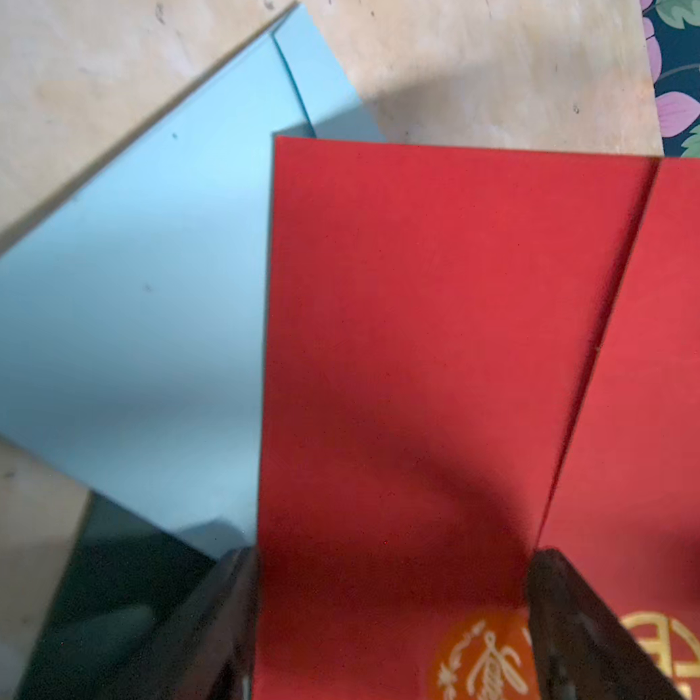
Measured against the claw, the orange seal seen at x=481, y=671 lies right.
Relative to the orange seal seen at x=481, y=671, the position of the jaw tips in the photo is higher.
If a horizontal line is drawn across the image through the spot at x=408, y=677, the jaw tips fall above it.
